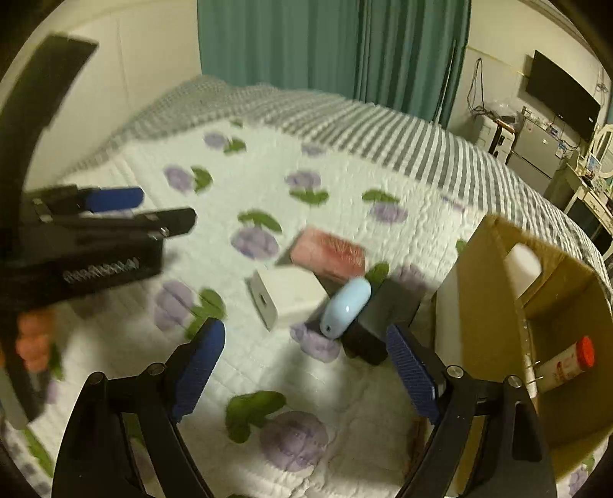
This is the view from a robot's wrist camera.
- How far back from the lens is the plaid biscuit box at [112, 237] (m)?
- Not in the image.
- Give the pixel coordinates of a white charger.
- [286, 301]
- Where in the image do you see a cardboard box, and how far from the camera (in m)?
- [487, 291], 0.107 metres
